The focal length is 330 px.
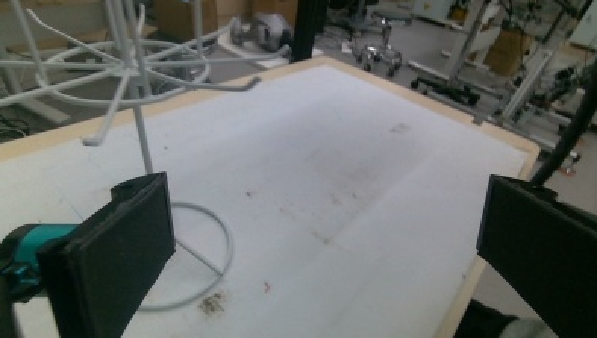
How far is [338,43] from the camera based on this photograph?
3093 millimetres

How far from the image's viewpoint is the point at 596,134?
2.453m

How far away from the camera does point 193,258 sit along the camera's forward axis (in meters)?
0.332

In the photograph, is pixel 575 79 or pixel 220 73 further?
pixel 575 79

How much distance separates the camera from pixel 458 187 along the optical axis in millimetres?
516

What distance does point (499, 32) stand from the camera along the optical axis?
3.040m

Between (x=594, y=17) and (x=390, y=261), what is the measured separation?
419.9cm

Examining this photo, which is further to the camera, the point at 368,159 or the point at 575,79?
the point at 575,79

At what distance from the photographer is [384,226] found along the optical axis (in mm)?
417

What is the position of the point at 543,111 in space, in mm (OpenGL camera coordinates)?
(1731, 408, -2342)

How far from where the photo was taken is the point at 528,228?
0.070 meters

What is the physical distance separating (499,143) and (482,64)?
2.900 metres

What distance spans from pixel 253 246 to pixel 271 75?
1.691ft

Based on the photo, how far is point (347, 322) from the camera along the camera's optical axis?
12.01 inches

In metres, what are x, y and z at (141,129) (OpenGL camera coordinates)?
(-0.116, 0.029, -0.239)

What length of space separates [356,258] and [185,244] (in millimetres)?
186

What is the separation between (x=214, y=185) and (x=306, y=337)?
0.730ft

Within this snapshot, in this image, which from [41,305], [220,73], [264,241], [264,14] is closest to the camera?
[41,305]

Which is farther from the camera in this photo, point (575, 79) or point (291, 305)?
point (575, 79)

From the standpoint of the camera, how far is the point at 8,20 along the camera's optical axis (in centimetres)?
150.4

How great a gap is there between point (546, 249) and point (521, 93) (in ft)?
7.970

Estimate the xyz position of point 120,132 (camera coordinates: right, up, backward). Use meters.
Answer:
(-0.271, 0.055, -0.490)

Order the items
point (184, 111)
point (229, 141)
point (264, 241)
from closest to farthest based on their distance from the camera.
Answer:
point (264, 241) → point (229, 141) → point (184, 111)
